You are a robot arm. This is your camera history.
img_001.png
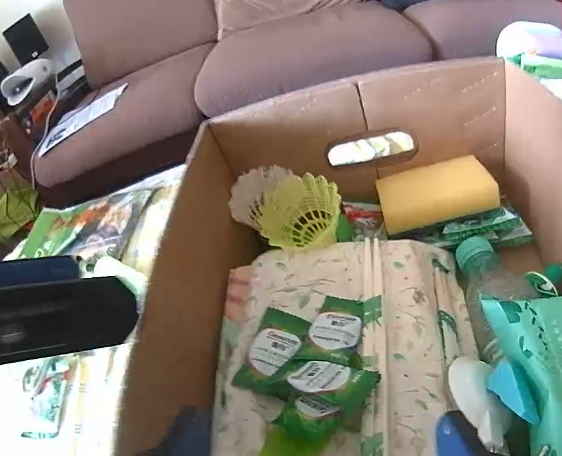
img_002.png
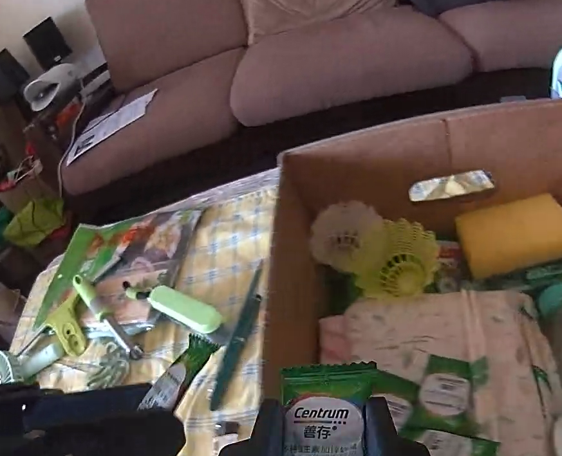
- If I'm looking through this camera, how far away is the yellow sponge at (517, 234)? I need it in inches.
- Roughly 11.2 inches
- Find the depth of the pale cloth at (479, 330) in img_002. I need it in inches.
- Roughly 8.9 inches
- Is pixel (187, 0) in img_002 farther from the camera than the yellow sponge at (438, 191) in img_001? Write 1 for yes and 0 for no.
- 1
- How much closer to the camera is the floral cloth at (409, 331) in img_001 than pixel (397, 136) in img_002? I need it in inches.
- 3.3 inches
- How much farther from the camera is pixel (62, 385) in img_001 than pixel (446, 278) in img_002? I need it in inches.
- 2.2 inches
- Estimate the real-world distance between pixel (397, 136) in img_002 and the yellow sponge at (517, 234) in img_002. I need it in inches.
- Roughly 5.0 inches
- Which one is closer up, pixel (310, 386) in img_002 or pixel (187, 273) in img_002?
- Pixel (310, 386) in img_002
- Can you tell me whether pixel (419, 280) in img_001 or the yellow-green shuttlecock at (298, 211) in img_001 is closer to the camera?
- Pixel (419, 280) in img_001
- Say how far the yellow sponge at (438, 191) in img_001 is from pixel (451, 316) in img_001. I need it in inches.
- Roughly 4.6 inches
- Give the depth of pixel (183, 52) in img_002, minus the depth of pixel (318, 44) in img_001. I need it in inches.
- 17.1 inches
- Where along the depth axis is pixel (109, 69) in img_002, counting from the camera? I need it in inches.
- Roughly 58.0 inches
